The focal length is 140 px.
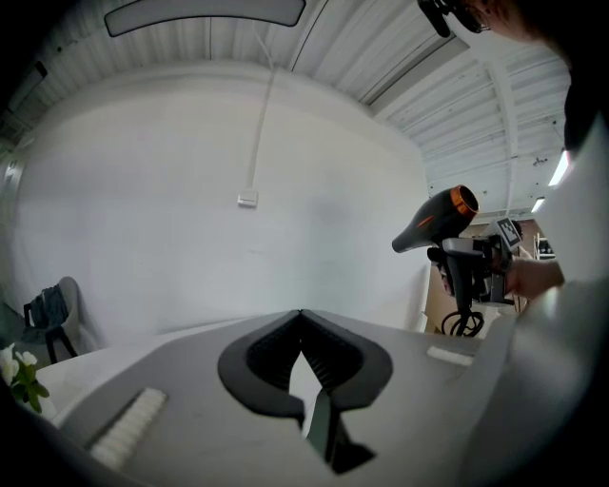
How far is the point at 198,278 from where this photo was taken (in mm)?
574

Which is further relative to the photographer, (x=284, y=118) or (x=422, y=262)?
(x=422, y=262)

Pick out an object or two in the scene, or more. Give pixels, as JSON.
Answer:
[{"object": "dryer", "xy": [440, 217]}]

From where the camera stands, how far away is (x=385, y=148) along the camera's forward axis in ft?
3.677

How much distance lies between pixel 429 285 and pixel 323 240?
1.426 metres

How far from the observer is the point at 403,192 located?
1.176 meters

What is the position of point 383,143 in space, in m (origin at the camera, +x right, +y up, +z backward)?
(0.763, 0.963, -1.119)

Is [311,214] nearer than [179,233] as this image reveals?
No

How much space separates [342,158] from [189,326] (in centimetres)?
135.3

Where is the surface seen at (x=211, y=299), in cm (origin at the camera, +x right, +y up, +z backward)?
(-44.5, -27.0, -59.1)

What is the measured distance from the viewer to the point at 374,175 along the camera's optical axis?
1.016 m

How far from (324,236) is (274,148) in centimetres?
58.5

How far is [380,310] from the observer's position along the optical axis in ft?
3.288

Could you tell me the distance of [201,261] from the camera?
582 mm

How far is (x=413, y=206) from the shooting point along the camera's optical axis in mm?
1232

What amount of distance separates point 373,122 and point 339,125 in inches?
20.99

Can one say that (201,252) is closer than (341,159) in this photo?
Yes

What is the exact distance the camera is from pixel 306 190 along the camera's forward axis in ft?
2.592
